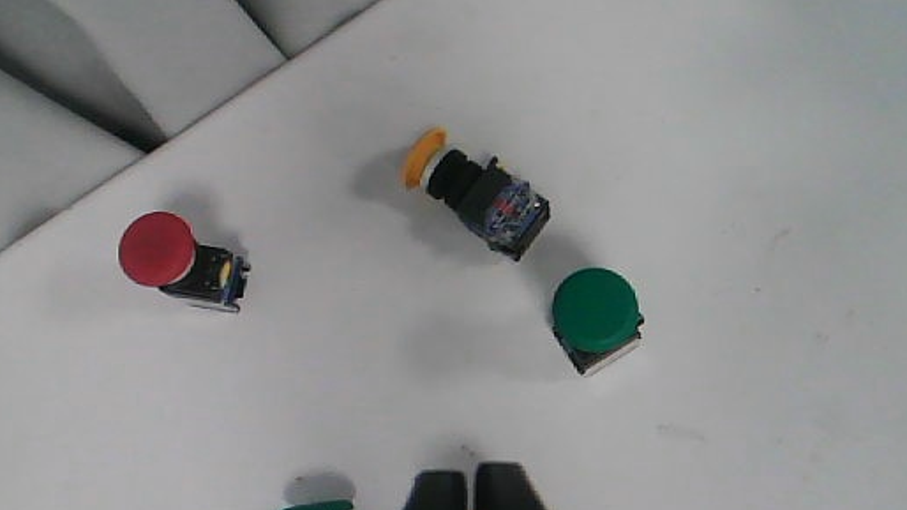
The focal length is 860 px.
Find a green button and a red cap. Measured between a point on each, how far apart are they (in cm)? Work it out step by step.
Green button: at (595, 316), depth ≈ 38.5 cm
Red cap: at (157, 246), depth ≈ 42.9 cm
Gap in the image plane ≈ 21.4 cm
Depth gap = 42.9 - 38.5 = 4.4 cm
Straight-line distance = √(gap in the image plane² + depth gap²) = √(21.4² + 4.4²) = 21.8 cm
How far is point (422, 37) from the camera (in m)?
0.518
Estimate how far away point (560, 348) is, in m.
0.462
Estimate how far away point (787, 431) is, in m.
0.434
